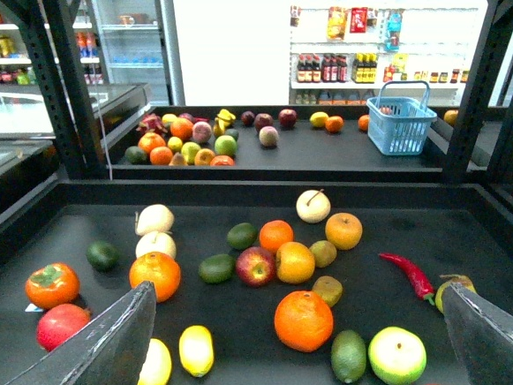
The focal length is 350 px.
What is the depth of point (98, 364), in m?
0.072
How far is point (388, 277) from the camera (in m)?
0.748
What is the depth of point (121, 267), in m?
0.779
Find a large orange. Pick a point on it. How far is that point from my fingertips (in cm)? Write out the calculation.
Where the fingertips would meet: pixel (294, 295), depth ≈ 10.0 cm
Large orange: pixel (303, 320), depth ≈ 56.5 cm
Ahead = object depth − fingertip depth = 56.5 − 10.0 = 46.5 cm
Right of the fingertips ≈ 5.0 cm
Down from the fingertips ≈ 14.6 cm
Total distance = √(ahead² + right² + down²) = √(46.5² + 5.0² + 14.6²) = 49.0 cm
